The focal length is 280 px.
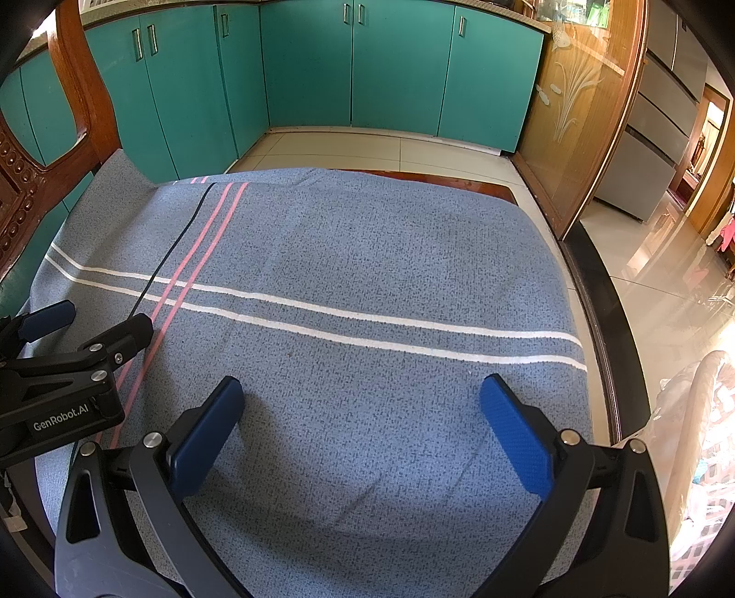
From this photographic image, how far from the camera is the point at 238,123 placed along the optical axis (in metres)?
0.934

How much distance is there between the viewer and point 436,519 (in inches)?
3.10

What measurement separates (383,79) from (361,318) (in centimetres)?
131.6

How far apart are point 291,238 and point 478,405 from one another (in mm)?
135

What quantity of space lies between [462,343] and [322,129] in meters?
1.441

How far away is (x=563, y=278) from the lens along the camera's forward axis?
0.483 ft

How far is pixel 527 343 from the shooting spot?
0.121 metres

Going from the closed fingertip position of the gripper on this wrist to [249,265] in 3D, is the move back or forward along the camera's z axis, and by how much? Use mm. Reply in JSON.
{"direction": "forward", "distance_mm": 24}

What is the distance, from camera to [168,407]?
0.343ft

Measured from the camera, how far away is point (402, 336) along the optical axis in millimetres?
127

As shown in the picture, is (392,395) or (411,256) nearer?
(392,395)

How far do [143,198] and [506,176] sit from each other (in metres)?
1.354

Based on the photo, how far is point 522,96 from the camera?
0.929 metres

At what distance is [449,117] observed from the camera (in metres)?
1.117

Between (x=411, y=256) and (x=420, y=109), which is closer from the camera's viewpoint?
(x=411, y=256)

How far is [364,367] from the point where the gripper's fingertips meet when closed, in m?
0.013

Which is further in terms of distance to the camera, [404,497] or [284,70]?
[284,70]

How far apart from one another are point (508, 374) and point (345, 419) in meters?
0.075

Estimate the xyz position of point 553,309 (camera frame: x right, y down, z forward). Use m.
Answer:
(0.103, 0.007, 0.129)

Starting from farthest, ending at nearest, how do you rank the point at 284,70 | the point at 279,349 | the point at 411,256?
the point at 284,70 → the point at 411,256 → the point at 279,349

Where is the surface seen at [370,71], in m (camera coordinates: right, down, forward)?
(0.029, -1.007, 0.964)

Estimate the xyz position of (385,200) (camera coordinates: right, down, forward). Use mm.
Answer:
(14, -63, 176)

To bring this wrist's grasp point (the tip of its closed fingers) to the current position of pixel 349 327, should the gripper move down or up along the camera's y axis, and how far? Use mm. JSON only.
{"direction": "up", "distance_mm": 23}

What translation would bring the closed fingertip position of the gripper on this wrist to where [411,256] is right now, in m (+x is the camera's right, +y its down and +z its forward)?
(0.024, -0.059, 0.022)

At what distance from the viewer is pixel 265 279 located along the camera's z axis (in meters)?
0.147

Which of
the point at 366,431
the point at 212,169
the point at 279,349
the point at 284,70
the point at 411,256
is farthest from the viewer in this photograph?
the point at 284,70

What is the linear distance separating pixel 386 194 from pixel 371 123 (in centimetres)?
128.5
